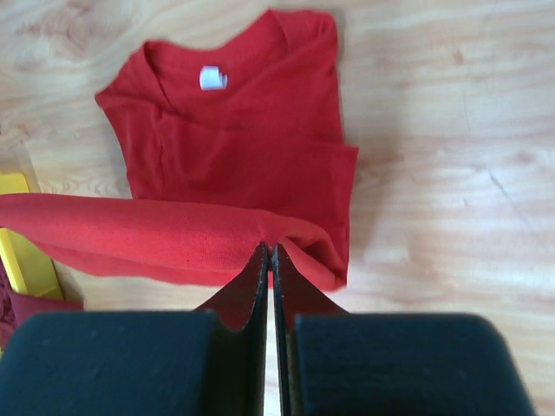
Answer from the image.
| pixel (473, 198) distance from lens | 251 mm |
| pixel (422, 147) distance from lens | 256 mm |
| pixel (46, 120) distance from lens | 422 mm |
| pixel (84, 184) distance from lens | 426 mm |
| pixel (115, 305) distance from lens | 472 mm |
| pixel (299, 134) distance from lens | 283 mm |
